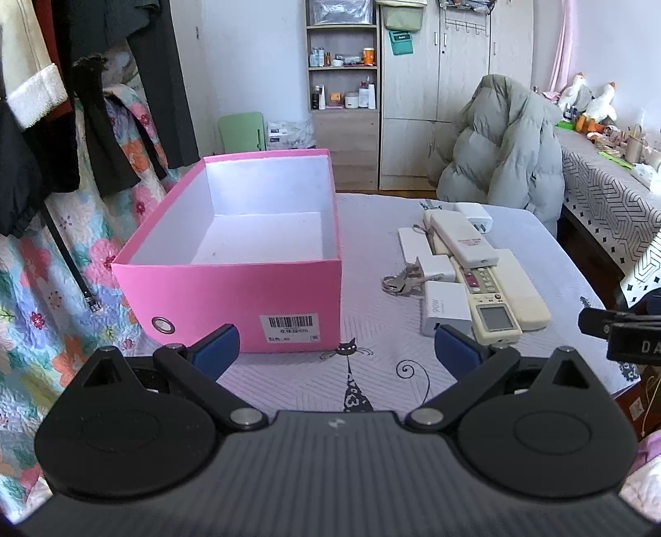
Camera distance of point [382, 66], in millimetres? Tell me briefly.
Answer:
1691 millimetres, roughly.
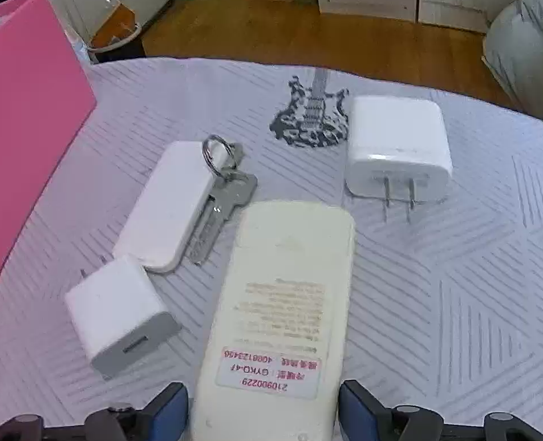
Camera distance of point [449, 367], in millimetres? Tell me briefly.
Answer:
159 millimetres, roughly.
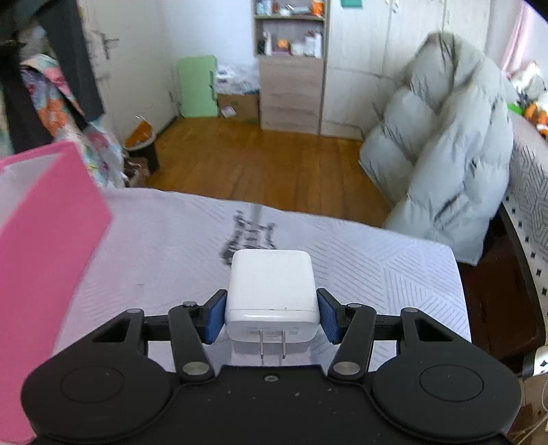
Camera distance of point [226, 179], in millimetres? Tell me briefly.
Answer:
1466 millimetres, roughly.
